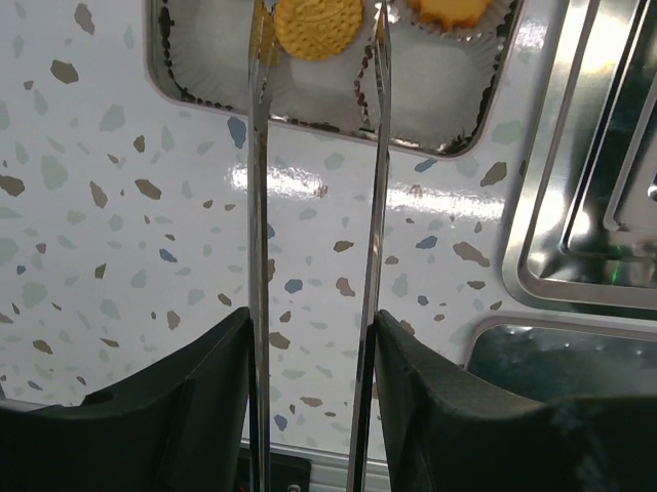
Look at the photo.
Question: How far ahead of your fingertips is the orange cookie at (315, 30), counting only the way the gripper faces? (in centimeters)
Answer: About 15.2cm.

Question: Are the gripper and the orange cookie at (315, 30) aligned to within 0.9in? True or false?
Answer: false

